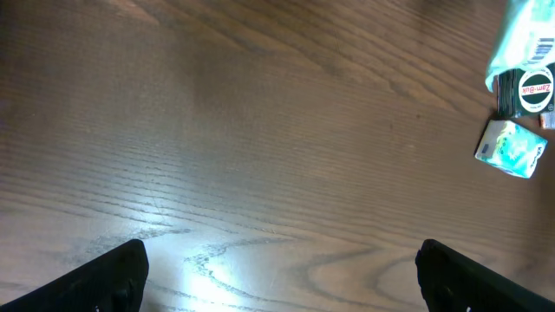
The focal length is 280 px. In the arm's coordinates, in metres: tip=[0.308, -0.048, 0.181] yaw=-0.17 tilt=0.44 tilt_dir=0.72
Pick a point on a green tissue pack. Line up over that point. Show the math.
Green tissue pack: pixel (512, 147)
Where the gripper would land: (222, 168)
Error right in the image ~ 0.353 m
Error up in the image ~ 0.018 m
Image right, in the arm's axes = (cos(yaw), sin(yaw)) = (cos(-0.17), sin(-0.17)) = (0.986, -0.169)
Image up, in the arm's axes = (-sin(yaw), cos(yaw)) = (0.169, 0.986)
Move = error right * image right + error up * image up = 0.353 * (0.986, -0.169) + 0.018 * (0.169, 0.986) = (0.351, -0.042) m
Target = tip + move = (0.308, -0.048) + (0.351, -0.042) = (0.659, -0.090) m
Distance to move = sqrt(0.351**2 + (-0.042)**2) = 0.354 m
Lined up before moving (within 0.02 m)? 0.354 >= 0.02, so no
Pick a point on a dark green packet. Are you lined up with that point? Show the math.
Dark green packet: pixel (525, 87)
Where the gripper would land: (222, 168)
Error right in the image ~ 0.363 m
Error up in the image ~ 0.092 m
Image right, in the arm's axes = (cos(yaw), sin(yaw)) = (cos(-0.17), sin(-0.17)) = (0.986, -0.169)
Image up, in the arm's axes = (-sin(yaw), cos(yaw)) = (0.169, 0.986)
Move = error right * image right + error up * image up = 0.363 * (0.986, -0.169) + 0.092 * (0.169, 0.986) = (0.373, 0.029) m
Target = tip + move = (0.308, -0.048) + (0.373, 0.029) = (0.681, -0.019) m
Distance to move = sqrt(0.373**2 + 0.029**2) = 0.374 m
Lined up (within 0.02 m)? 0.374 >= 0.02, so no
